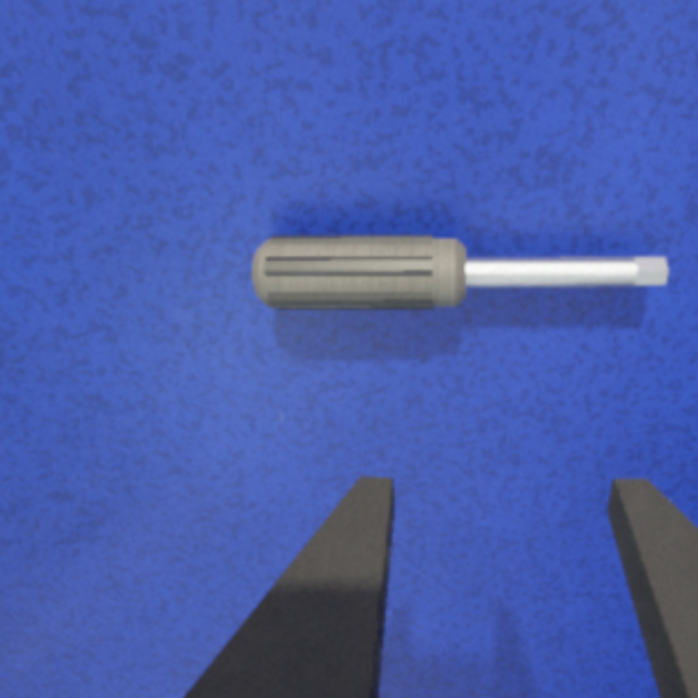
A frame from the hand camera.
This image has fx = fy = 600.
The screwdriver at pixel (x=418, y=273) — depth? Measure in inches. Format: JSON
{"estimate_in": 7.0}
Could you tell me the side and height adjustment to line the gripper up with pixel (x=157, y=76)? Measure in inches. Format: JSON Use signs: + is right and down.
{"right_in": -3.6, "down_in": -1.9}
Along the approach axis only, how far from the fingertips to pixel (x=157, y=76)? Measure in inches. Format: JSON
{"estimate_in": 4.3}
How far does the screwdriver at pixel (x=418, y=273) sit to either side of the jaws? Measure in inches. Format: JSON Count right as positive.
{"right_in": -0.7}
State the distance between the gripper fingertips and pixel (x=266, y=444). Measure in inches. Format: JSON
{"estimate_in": 6.4}
